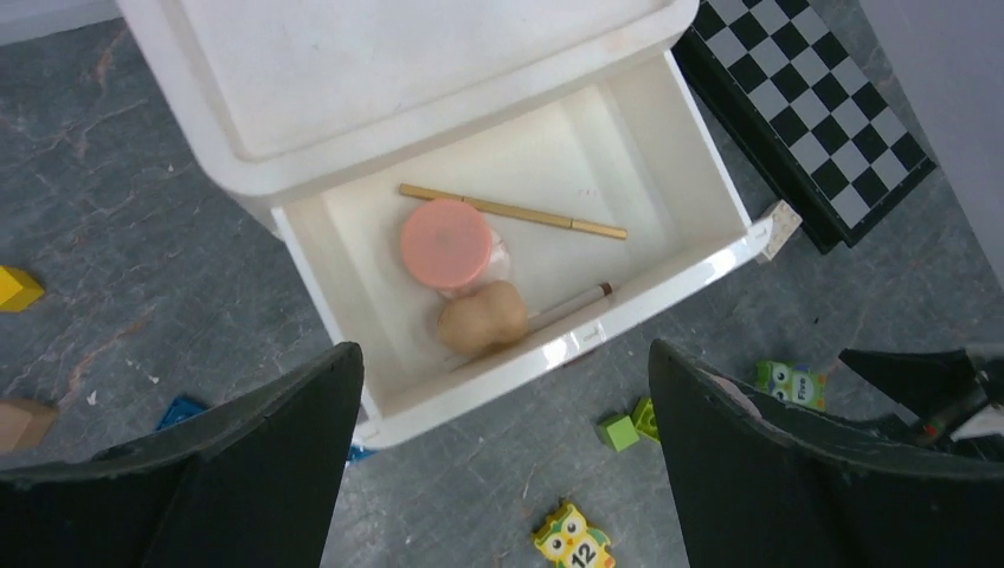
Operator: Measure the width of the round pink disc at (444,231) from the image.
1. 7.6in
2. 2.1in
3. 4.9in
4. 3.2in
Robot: 2.
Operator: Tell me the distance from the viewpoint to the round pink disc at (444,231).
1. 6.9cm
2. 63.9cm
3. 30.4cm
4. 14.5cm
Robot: 3.
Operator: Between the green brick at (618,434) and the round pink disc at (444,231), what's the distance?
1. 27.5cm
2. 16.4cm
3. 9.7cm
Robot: 1.
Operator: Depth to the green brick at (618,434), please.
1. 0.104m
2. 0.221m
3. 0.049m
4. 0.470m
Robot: 4.
